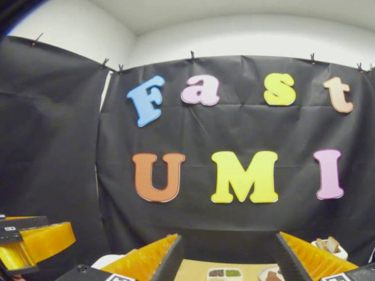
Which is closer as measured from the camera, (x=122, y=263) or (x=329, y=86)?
(x=122, y=263)

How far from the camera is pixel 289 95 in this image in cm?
96.5

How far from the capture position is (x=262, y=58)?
1.082m

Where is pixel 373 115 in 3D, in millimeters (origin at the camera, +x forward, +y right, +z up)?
(724, 1182, 258)

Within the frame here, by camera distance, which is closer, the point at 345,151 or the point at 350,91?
the point at 345,151

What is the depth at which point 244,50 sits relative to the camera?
130.2cm

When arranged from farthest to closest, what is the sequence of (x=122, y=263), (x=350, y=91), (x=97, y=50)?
(x=97, y=50)
(x=350, y=91)
(x=122, y=263)

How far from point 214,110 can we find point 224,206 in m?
0.619

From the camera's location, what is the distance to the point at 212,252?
82.0 cm

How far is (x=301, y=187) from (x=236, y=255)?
1.831 ft

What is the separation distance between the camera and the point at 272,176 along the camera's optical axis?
869mm

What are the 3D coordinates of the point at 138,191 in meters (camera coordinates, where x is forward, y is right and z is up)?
(1.007, -0.292, -0.319)

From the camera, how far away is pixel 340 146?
0.776 m

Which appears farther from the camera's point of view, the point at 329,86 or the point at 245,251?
the point at 329,86

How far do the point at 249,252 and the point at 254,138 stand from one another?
2.365ft

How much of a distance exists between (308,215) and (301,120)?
0.614 meters

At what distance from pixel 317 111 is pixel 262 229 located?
0.850 meters

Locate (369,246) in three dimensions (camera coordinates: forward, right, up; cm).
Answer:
(49.7, 110.5, -71.9)

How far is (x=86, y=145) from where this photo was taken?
94.1 centimetres

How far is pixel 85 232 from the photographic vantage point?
0.825m

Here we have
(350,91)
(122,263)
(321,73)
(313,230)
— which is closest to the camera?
(122,263)

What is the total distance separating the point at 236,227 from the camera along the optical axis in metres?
0.829

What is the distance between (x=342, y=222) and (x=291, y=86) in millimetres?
1006
